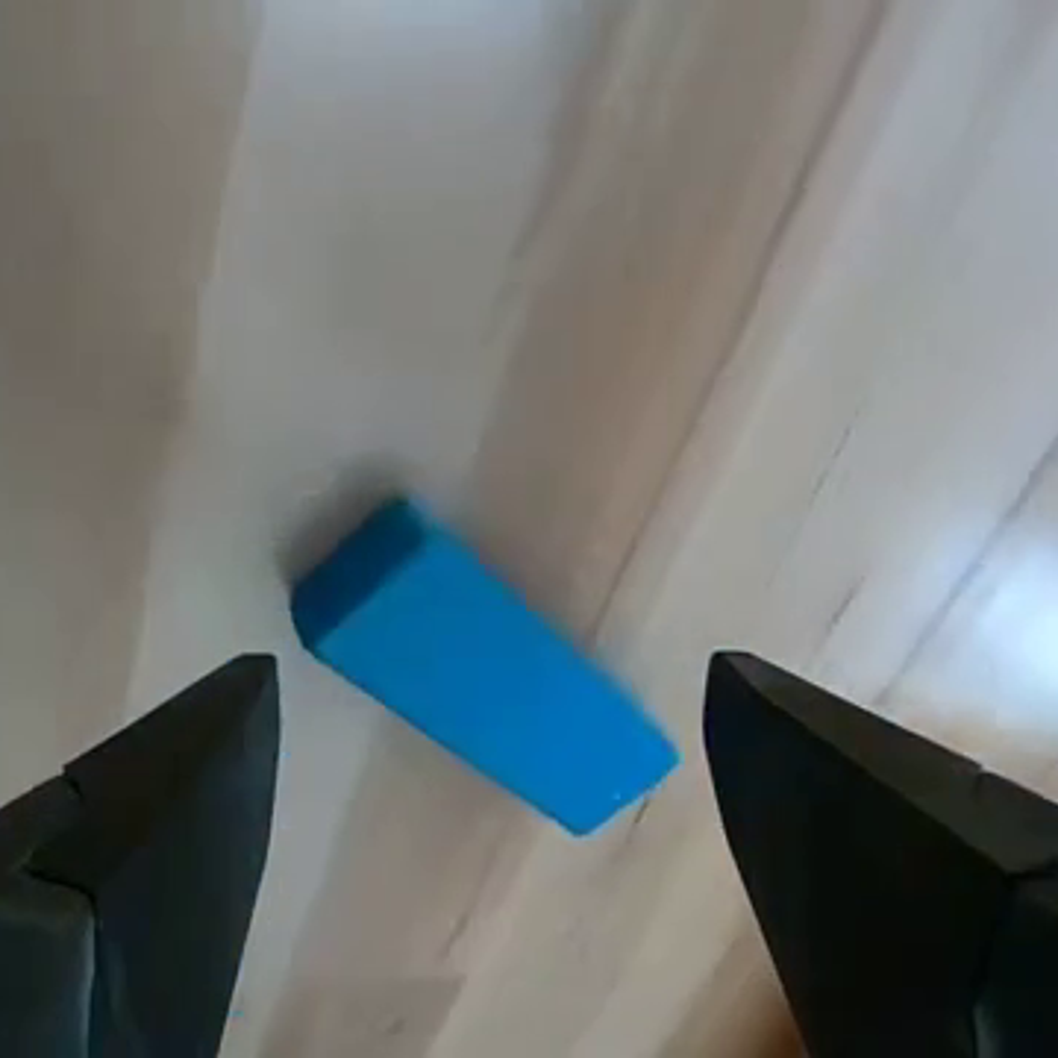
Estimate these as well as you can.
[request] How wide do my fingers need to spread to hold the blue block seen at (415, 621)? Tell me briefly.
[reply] Approximately 1.0 inches.
